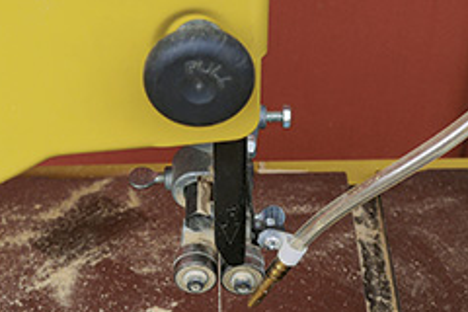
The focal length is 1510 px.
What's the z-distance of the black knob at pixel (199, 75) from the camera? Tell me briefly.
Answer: 680 mm from the camera.
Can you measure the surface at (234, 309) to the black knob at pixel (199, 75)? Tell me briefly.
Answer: Somewhere around 288 mm.
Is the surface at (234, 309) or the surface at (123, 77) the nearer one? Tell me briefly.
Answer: Should be the surface at (123, 77).
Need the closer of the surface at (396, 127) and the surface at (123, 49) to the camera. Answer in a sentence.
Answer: That would be the surface at (123, 49).
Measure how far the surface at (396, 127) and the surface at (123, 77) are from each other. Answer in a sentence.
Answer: That's roughly 602 mm.
